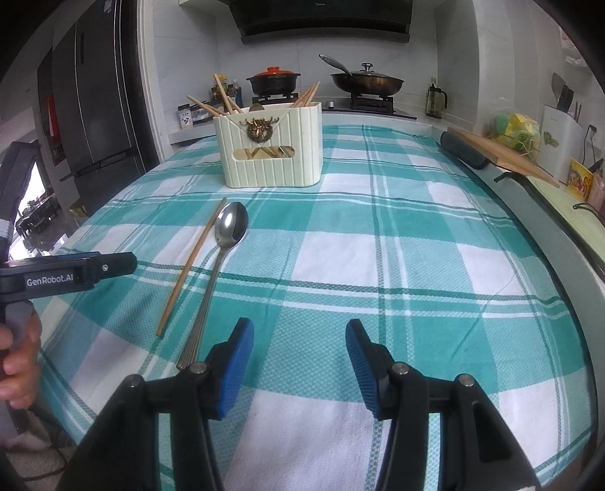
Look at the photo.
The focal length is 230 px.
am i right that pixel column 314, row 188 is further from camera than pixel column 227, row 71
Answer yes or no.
No.

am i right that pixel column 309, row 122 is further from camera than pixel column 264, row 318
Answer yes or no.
Yes.

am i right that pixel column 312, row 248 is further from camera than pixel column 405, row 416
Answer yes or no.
Yes.

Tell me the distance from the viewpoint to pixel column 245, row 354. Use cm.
Depth: 10.2 cm.

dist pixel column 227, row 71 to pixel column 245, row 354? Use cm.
roughly 151.7 cm

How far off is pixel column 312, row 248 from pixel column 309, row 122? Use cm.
Around 18.3 cm, point to point.

